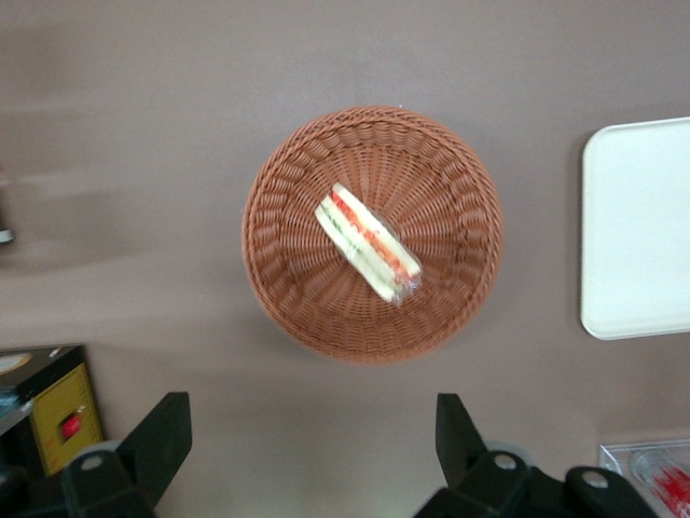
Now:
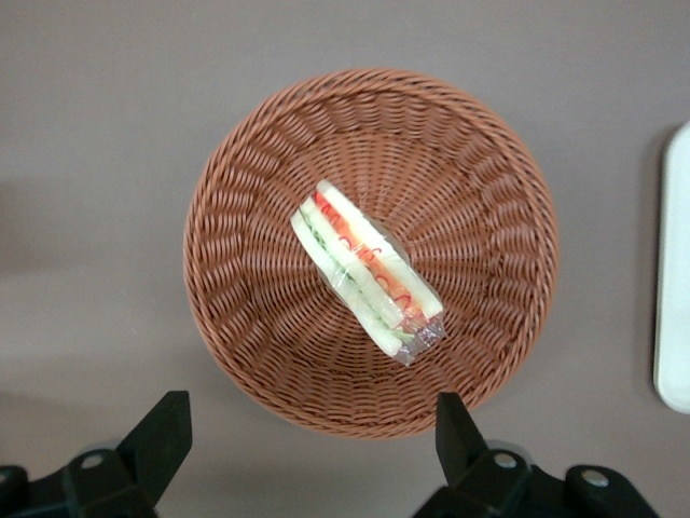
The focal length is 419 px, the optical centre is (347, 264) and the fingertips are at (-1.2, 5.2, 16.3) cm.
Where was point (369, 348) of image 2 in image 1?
[373, 300]
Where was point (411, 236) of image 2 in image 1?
[400, 220]
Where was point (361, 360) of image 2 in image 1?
[368, 309]
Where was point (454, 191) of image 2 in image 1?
[430, 186]
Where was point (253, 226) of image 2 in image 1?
[287, 216]
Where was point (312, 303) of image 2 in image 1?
[331, 270]
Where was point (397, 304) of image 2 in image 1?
[390, 267]
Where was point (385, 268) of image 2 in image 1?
[382, 243]
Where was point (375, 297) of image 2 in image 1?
[377, 263]
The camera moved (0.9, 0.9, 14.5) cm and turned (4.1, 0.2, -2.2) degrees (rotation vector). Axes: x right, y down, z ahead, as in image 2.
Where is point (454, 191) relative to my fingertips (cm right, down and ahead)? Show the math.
Same point in image 1: (430, 186)
Lens distortion: small
With the camera's turn undone = (430, 186) rotated by (-4.1, -0.2, 2.2) degrees = (430, 220)
Parallax in y = 220 - 191 = 29 px
Pixels from centre = 220 - 264 = -44 px
Depth = (focal length * move down - pixels from centre * move ahead) / parallax = (419 * 0.9 - (-44) * 14.5) / 29 = (377.1 - (-638)) / 29 = 1015.1 / 29 = 35.0 cm
Right of the camera = (x - centre x) * depth / focal length = (454 - 347) * 35.0 / 419 = 8.9 cm
Down from the camera = (y - centre y) * depth / focal length = (191 - 264) * 35.0 / 419 = -6.1 cm
From the fingertips = (right, down, depth) - fingertips = (8.9, -6.1, 35.0) - (-1.2, 5.2, 16.3) = (10.1, -11.3, 18.7) cm
Between the fingers? no
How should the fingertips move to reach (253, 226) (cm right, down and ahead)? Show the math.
Same point in image 1: (287, 216)
Lens distortion: small
With the camera's turn undone = (287, 216) rotated by (-4.1, -0.2, 2.2) degrees = (287, 244)
Parallax in x = 287 - 253 = 34 px
Pixels from centre = 287 - 347 = -60 px
Depth = (focal length * move right - pixels from centre * move ahead) / parallax = (419 * 0.9 - (-60) * 14.5) / 34 = (377.1 - (-870)) / 34 = 1247.1 / 34 = 36.7 cm
Right of the camera = (x - centre x) * depth / focal length = (253 - 347) * 36.7 / 419 = -8.2 cm
Down from the camera = (y - centre y) * depth / focal length = (226 - 264) * 36.7 / 419 = -3.3 cm
From the fingertips = (right, down, depth) - fingertips = (-8.2, -3.3, 36.7) - (-1.2, 5.2, 16.3) = (-7.0, -8.5, 20.4) cm
Between the fingers? no
